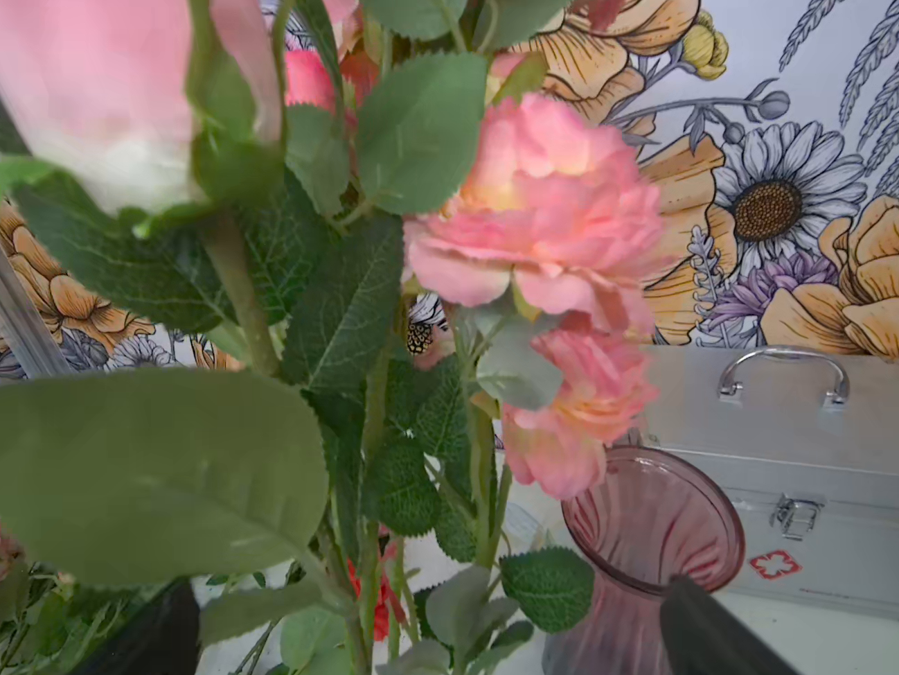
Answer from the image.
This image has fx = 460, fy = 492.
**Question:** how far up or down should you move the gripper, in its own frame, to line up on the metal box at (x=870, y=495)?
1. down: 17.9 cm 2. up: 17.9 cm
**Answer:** 1

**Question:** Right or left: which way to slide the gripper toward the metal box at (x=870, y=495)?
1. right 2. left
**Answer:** 1

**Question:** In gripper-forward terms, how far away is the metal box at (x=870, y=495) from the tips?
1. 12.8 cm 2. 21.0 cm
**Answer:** 2

